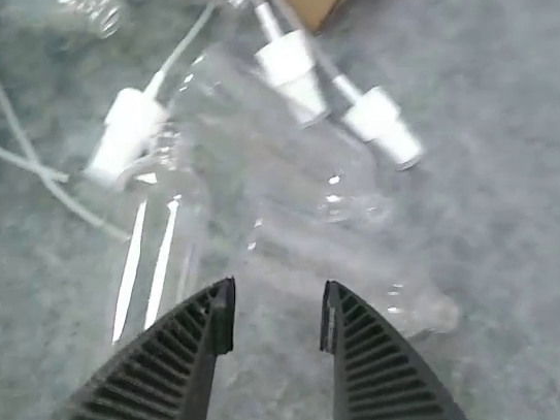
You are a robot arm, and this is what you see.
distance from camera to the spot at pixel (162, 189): 22 centimeters
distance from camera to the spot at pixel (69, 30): 22 centimeters
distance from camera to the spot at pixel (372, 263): 24 centimeters
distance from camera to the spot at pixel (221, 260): 22 centimeters
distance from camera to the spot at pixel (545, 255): 26 centimeters
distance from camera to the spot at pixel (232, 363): 21 centimeters
